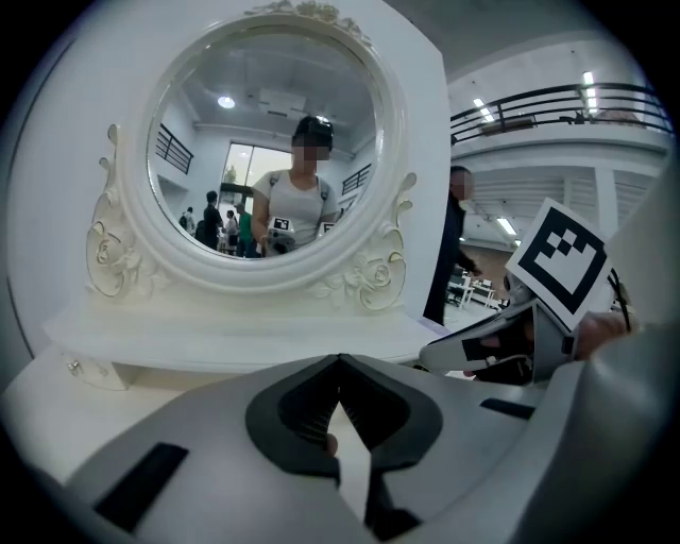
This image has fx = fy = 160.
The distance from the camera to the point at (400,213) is 12.4 inches.
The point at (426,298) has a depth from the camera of 19.0 inches.
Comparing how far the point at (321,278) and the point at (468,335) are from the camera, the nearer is the point at (468,335).
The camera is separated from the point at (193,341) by 6.4 inches.
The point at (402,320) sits 13.9 inches from the camera.
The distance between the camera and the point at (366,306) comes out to 13.0 inches.
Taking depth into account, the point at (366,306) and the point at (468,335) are 8.9 inches apart.
